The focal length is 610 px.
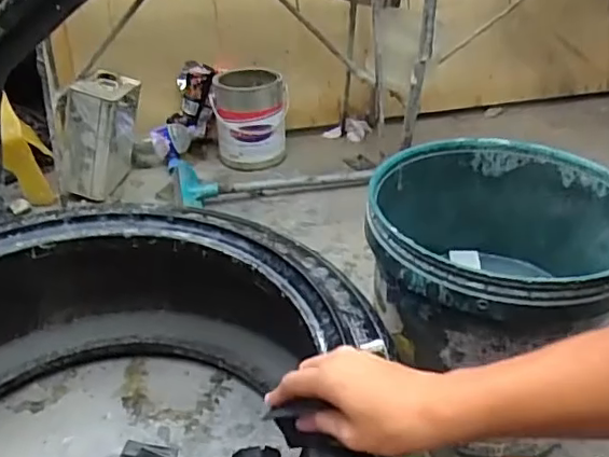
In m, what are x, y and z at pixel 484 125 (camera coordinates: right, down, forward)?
(0.497, -0.286, 1.707)

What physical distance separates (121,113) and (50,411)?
0.765m

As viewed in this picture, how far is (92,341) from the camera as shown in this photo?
93.4 centimetres

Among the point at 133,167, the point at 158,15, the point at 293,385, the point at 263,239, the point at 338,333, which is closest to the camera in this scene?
the point at 293,385

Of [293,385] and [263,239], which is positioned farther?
[263,239]

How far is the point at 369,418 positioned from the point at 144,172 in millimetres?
1128

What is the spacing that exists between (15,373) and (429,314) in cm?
60.9

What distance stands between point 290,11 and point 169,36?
0.959 ft

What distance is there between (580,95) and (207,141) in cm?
108.8

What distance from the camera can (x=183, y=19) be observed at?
1.330 m

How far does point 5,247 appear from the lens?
2.566ft

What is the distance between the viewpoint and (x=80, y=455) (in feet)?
2.644

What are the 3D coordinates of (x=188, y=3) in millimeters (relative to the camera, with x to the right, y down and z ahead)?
(-250, -484, 1274)

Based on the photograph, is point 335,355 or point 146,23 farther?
point 146,23

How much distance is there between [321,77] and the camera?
4.979 feet

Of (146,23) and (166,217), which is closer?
(166,217)

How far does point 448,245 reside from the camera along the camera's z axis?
3.011ft

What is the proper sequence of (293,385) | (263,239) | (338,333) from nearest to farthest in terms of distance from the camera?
(293,385) → (338,333) → (263,239)

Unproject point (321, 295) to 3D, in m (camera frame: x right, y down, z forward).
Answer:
(0.019, 0.075, 0.695)

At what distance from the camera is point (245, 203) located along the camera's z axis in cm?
132.7

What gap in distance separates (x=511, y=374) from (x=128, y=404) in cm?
62.6

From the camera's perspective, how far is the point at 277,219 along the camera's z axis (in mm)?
1285

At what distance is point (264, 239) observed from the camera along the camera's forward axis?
2.540 feet
